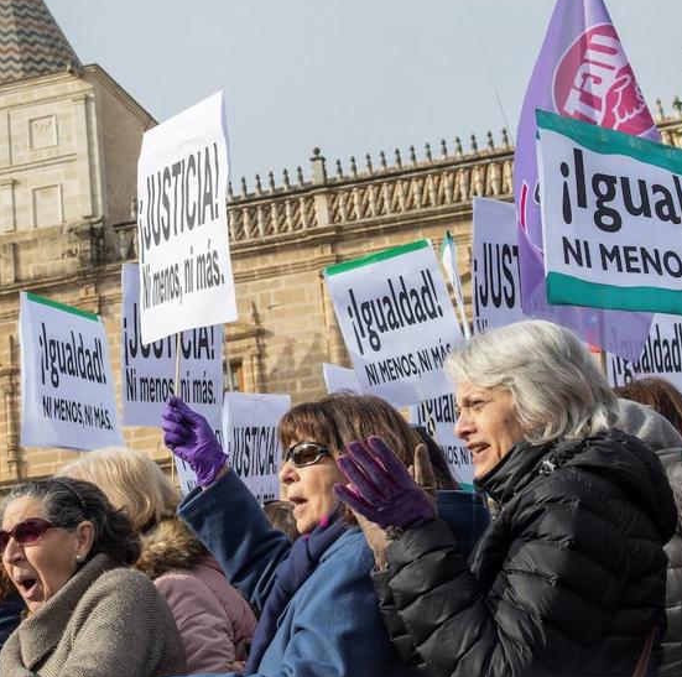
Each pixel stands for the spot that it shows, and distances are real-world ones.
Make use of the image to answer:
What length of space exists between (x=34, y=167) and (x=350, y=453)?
22.6 meters

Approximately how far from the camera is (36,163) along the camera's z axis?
24.1 meters

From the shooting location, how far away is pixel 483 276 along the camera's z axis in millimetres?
7840

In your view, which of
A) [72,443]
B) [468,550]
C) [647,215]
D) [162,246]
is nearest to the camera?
[468,550]

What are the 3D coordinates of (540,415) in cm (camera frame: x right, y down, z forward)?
(44, 17, 279)

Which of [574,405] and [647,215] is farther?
[647,215]

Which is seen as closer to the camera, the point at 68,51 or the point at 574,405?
the point at 574,405

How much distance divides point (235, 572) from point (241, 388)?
17567mm

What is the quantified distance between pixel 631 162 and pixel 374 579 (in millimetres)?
2374

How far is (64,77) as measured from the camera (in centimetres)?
2420

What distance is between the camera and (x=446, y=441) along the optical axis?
905 cm

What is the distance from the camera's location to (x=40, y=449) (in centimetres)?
2224

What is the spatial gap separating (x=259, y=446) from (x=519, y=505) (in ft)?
22.4

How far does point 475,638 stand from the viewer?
7.83 feet

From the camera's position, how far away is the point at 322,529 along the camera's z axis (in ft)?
9.83

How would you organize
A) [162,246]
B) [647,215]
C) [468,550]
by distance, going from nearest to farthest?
[468,550]
[647,215]
[162,246]

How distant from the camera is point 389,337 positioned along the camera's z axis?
8853 millimetres

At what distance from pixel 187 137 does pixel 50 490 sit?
9.03 ft

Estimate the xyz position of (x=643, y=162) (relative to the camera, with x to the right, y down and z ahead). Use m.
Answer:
(1.07, -0.62, 4.49)

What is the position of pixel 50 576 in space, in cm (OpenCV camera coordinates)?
(-75, 61, 334)

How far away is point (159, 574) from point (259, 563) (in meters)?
0.32

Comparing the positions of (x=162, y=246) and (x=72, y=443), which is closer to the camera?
(x=162, y=246)

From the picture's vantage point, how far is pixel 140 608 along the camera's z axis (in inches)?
124
